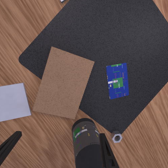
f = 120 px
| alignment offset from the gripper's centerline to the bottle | right by 2.5 centimetres / down by 8.1 centimetres |
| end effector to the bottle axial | 6.3 centimetres |
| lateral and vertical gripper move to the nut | right by 10.7 centimetres / down by 15.9 centimetres |
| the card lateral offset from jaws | right by 10.2 centimetres |
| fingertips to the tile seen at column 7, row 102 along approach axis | 11.8 centimetres |
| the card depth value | 29.1 centimetres |
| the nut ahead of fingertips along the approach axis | 15.6 centimetres |
